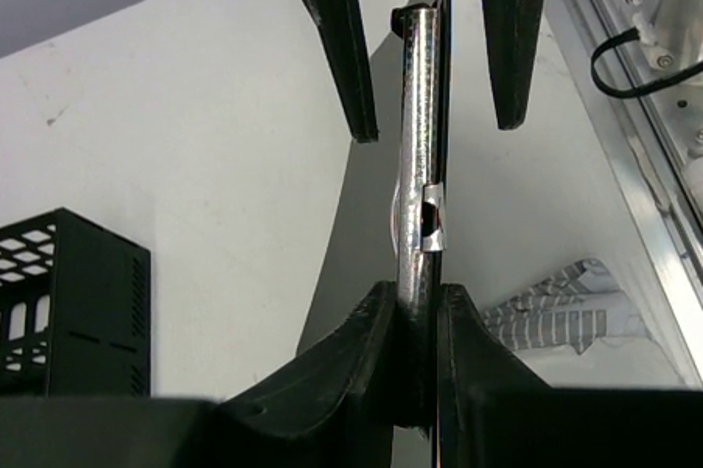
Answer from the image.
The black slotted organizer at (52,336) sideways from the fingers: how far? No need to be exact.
223 mm left.
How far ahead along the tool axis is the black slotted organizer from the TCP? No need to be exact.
95 mm.
